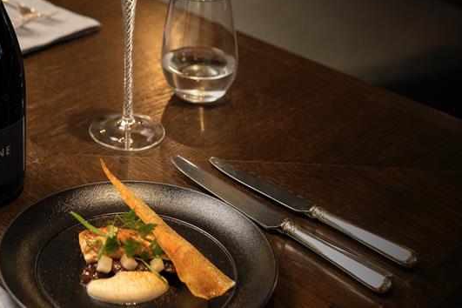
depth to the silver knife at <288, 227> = 1.12 m
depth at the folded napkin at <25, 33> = 1.48 m
